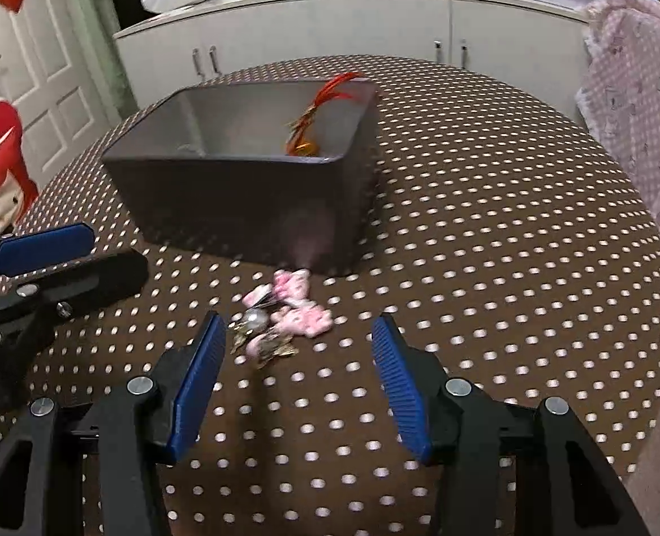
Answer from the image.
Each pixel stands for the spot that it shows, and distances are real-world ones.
Q: The spot at pixel (272, 441) is how far from the spot at pixel (209, 220)? Use a full sentence.
A: A straight line from the spot at pixel (209, 220) to the spot at pixel (272, 441) would be 11.0 cm long.
Q: Tell me how much more distant the spot at pixel (209, 220) is than the spot at pixel (272, 441). Use a full sentence.
A: The extra depth of the spot at pixel (209, 220) over the spot at pixel (272, 441) is 4.3 cm.
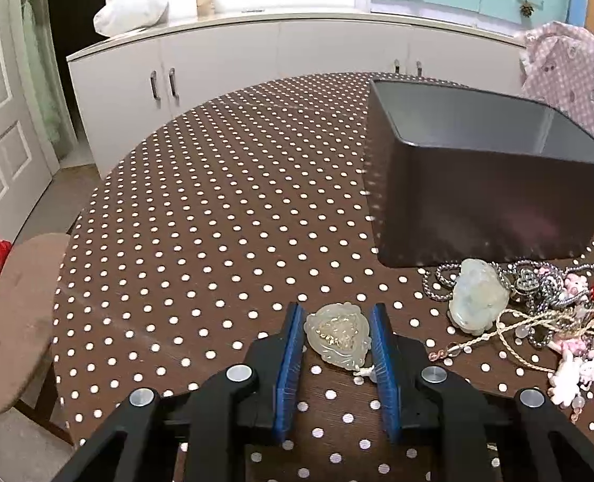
Q: The spot at pixel (505, 363) is how far from the spot at pixel (189, 93)? Use a full sentence.
A: A straight line from the spot at pixel (189, 93) to the spot at pixel (505, 363) would be 103.8 cm long.
Q: Tell me how much more distant the spot at pixel (349, 205) is than the spot at pixel (324, 338). Use a full sentence.
A: The extra depth of the spot at pixel (349, 205) over the spot at pixel (324, 338) is 7.0 cm.
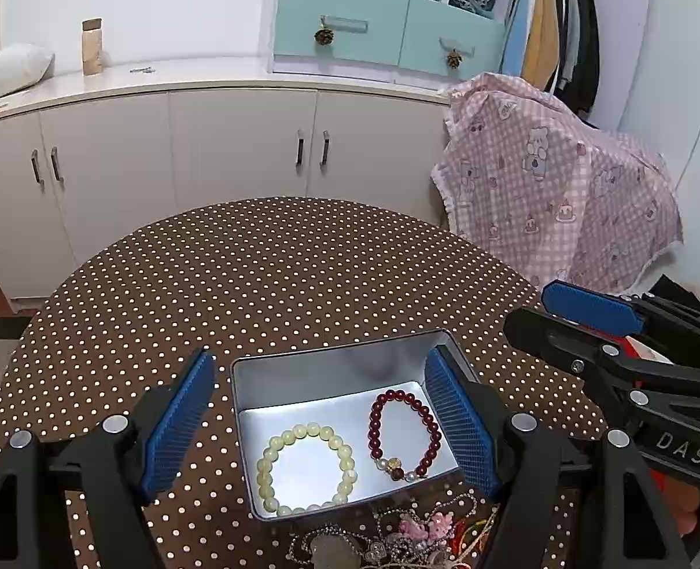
Q: The spot at pixel (92, 226) is how far from the spot at pixel (143, 62)? Use a full sentence.
A: A straight line from the spot at pixel (143, 62) to the spot at pixel (92, 226) would be 61.1 cm long.
Q: Tell me how much more distant the spot at pixel (143, 62) is than the spot at pixel (45, 343). Use a full sentence.
A: The extra depth of the spot at pixel (143, 62) over the spot at pixel (45, 343) is 68.7 cm.
